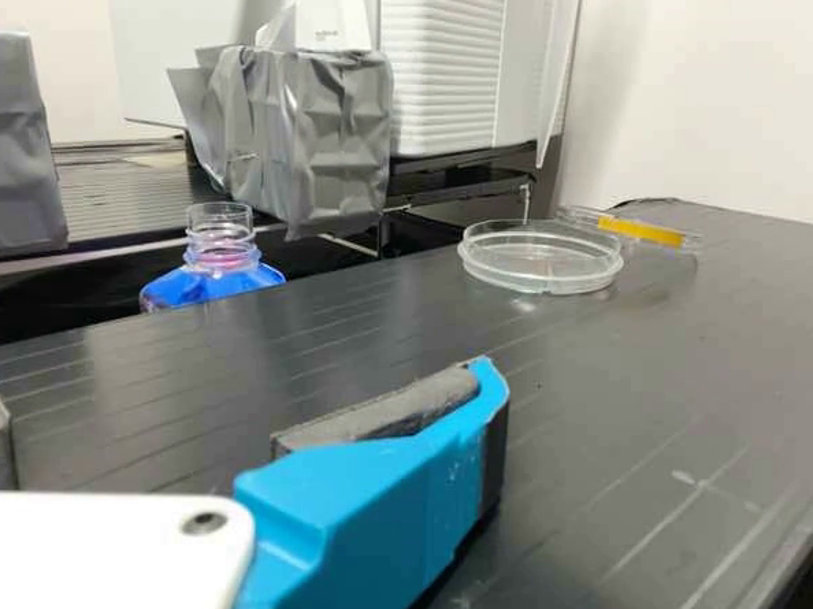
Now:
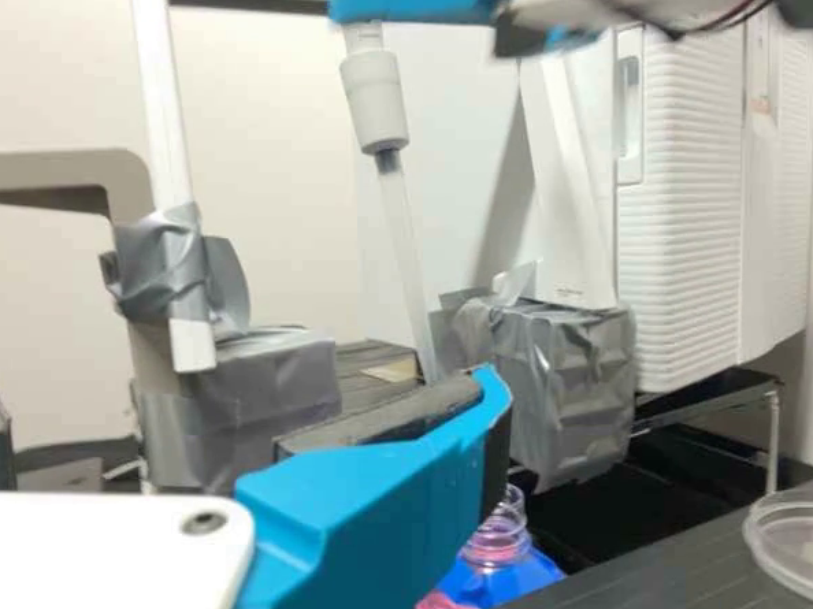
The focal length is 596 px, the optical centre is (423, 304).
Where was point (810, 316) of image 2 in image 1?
[568, 123]
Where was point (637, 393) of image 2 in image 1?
[394, 157]
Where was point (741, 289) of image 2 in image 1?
[500, 70]
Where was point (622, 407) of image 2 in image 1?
[377, 166]
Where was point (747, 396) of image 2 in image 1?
[503, 186]
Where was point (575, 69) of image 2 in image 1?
out of view
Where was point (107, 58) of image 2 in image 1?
out of view
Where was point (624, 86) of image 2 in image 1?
out of view
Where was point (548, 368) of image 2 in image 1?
[296, 108]
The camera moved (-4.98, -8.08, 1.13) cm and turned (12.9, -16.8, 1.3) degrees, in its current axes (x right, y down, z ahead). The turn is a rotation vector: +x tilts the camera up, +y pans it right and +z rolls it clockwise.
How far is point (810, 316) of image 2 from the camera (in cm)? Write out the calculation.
Match in image 1: (568, 123)
Lens distortion: small
Corrected for the turn = (568, 123) rotated by (-12.9, 16.8, -1.3) degrees = (759, 245)
Shift in y = 245 - 316 = -71 px
Pixels from centre = 245 - 304 = -59 px
Depth = (focal length * move down - pixels from centre * move ahead) / shift = (596 * (-8.08) - (-59) * 1.13) / (-71) = (-4815.68 - (-66.67)) / (-71) = -4749.01 / (-71) = 66.9 cm
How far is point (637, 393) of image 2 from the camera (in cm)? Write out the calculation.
Match in image 1: (394, 157)
Lens distortion: small
Corrected for the turn = (394, 157) rotated by (-12.9, 16.8, -1.3) degrees = (569, 292)
Shift in y = 292 - 393 = -101 px
Pixels from centre = 292 - 304 = -12 px
Depth = (focal length * move down - pixels from centre * move ahead) / shift = (596 * (-8.08) - (-12) * 1.13) / (-101) = (-4815.68 - (-13.56)) / (-101) = -4802.12 / (-101) = 47.5 cm
